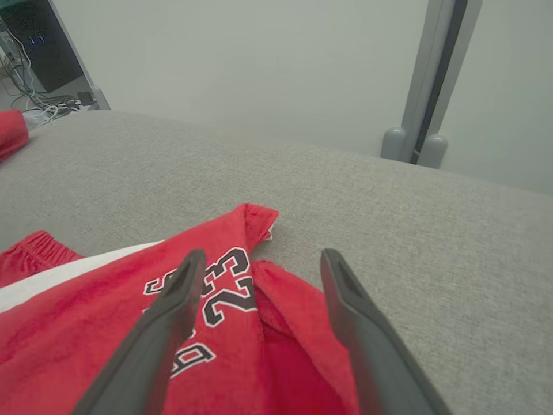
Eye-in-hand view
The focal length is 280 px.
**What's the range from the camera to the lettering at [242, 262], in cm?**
13.8 centimetres

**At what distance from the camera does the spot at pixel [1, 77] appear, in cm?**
205.4 centimetres

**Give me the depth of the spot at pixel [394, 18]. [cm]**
47.3 centimetres

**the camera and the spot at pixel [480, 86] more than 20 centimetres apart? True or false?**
true

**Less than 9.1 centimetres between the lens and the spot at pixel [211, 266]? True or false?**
false

